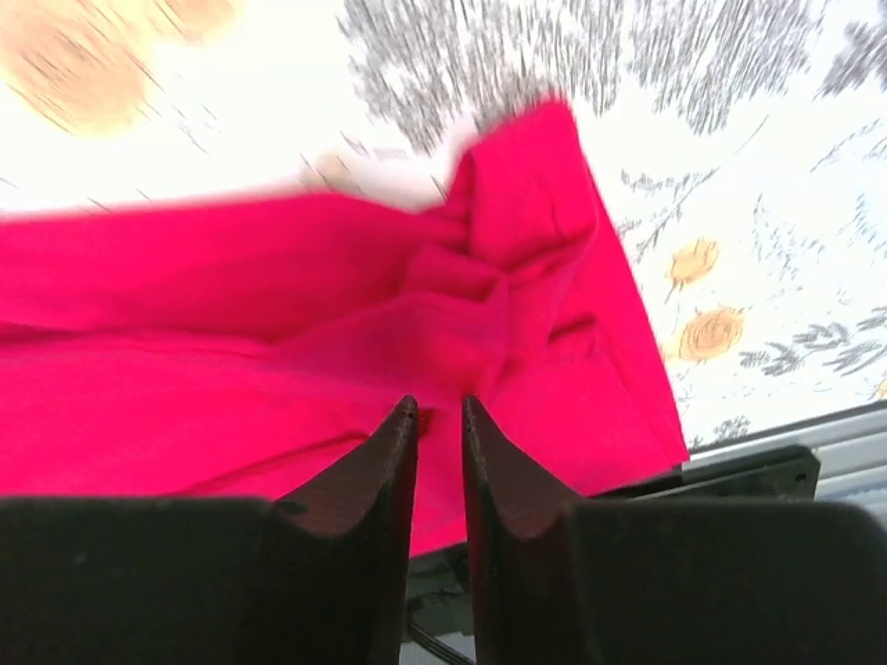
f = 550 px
Operator: the depth at the floral cloth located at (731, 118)? Use a full sentence.
Robot: The camera's distance to the floral cloth comes out to 17.6 cm.
Operator: Is the floral cloth left or right of the robot hand? Use a full sentence.
Robot: To grasp the floral cloth, the jaws have to slide right.
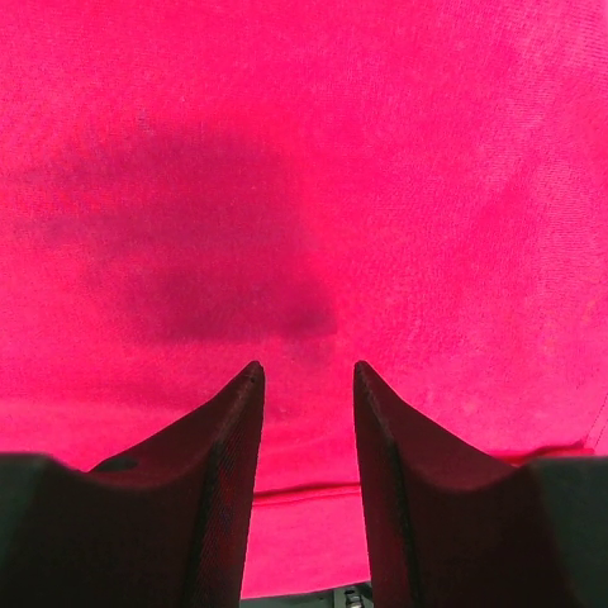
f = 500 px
Operator: the depth at the red t-shirt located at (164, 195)? Use a full sentence.
Robot: The camera's distance to the red t-shirt comes out to 13.0 cm.
Operator: Is the red t-shirt left or right of the robot hand? Use a full sentence.
Robot: To grasp the red t-shirt, the jaws have to slide left.
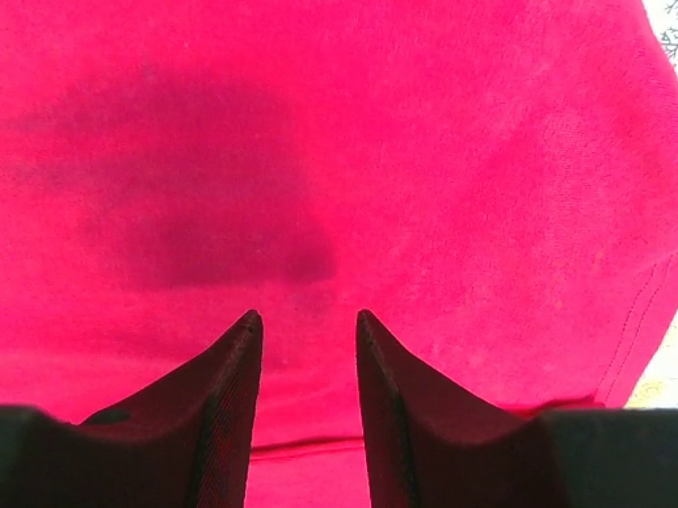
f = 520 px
Operator: the depth at the red t-shirt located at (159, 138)? Use a full sentence.
Robot: The camera's distance to the red t-shirt comes out to 13.2 cm.
Operator: Is the red t-shirt left or right of the robot hand? Use a full sentence.
Robot: To grasp the red t-shirt, the jaws have to slide left.
